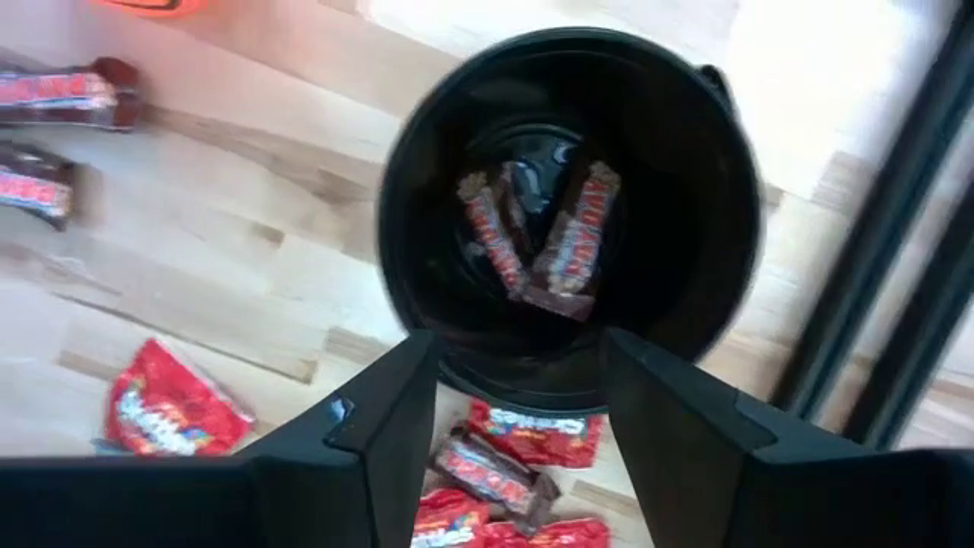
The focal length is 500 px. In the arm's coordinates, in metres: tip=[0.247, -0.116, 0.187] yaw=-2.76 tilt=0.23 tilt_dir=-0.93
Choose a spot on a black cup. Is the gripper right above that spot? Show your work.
Black cup: at (670, 198)
Going straight down, the gripper lands at: (523, 262)
Error right in the picture ≈ 0.070 m
Error up in the picture ≈ 0.035 m
Picture right, in the arm's axes = (cos(yaw), sin(yaw)) = (cos(-2.76), sin(-2.76)) = (-0.928, -0.372)
Picture up, in the arm's axes = (-sin(yaw), cos(yaw)) = (0.372, -0.928)
Move = error right × picture right + error up × picture up = 0.070 × (-0.928, -0.372) + 0.035 × (0.372, -0.928) = (-0.052, -0.059) m
Goal = tip + move = (0.247, -0.116) + (-0.052, -0.059) = (0.195, -0.175) m
Length of the move = √((-0.052)² + (-0.059)²) = 0.079 m
Lined up (within 0.02 m)? 0.079 ≥ 0.02, so no
